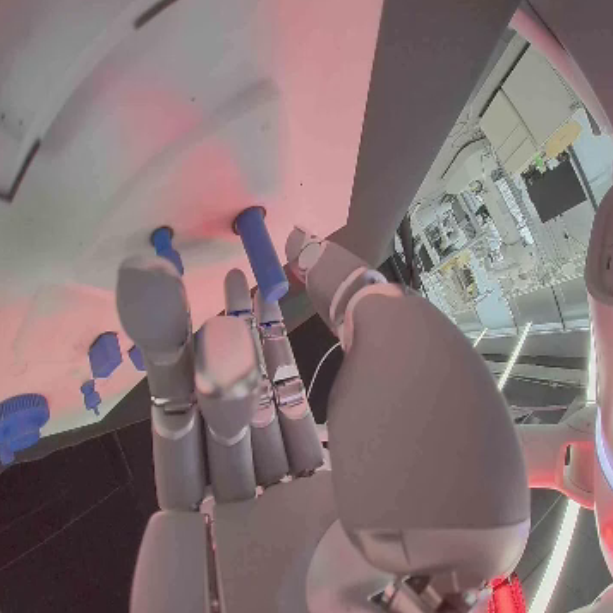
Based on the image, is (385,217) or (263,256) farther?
(385,217)

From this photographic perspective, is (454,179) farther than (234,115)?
Yes

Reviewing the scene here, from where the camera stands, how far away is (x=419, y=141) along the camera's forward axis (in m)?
0.18

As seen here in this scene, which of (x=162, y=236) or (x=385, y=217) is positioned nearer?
(x=162, y=236)

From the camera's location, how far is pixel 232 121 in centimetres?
8.2

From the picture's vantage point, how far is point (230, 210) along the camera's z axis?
0.408ft

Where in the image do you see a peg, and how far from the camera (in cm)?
[263, 251], 12.7 cm

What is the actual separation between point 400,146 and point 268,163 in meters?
0.12

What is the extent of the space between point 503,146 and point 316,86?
8.337ft

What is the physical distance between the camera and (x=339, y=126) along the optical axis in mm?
119

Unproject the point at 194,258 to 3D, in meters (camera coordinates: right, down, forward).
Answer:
(-0.070, -0.025, 0.137)

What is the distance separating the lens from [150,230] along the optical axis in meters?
0.10

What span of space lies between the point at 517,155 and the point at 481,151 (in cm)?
50.2

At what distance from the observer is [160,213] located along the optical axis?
9.4cm

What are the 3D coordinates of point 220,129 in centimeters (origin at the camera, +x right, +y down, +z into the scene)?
(-3.5, -5.8, 8.2)

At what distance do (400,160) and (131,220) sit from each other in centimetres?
21.1

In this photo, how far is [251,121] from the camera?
3.44 inches

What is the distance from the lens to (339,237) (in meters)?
0.27
